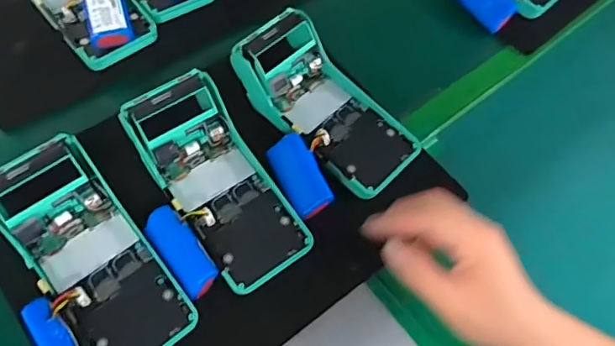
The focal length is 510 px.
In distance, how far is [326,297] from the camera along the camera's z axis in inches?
16.12

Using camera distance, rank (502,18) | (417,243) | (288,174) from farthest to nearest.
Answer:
(502,18), (288,174), (417,243)

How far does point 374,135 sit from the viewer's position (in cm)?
44.8

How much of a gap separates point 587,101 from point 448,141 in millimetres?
285

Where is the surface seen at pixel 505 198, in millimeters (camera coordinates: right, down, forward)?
(434, 56, 1115)

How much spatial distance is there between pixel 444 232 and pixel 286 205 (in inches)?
5.17

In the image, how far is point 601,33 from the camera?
840 mm

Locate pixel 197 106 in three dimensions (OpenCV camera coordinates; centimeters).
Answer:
(-9.5, -5.8, 43.8)

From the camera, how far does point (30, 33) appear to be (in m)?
0.488

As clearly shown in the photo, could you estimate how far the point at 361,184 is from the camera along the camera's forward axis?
41.9 cm

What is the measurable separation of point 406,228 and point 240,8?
1.207 feet

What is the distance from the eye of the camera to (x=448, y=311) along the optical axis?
1.092 feet

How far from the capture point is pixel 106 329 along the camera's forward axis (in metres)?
0.355

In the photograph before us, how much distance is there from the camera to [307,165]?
0.417m

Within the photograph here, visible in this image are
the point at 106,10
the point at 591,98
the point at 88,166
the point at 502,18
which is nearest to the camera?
the point at 88,166

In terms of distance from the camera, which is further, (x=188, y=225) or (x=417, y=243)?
(x=188, y=225)

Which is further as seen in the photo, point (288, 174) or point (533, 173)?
point (533, 173)

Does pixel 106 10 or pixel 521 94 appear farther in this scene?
pixel 521 94

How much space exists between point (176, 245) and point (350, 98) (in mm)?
205

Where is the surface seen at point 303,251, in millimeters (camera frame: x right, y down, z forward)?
(-3, 60, 390)

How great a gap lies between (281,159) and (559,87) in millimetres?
734

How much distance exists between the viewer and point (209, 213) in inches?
15.50

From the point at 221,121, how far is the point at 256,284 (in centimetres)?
13.5
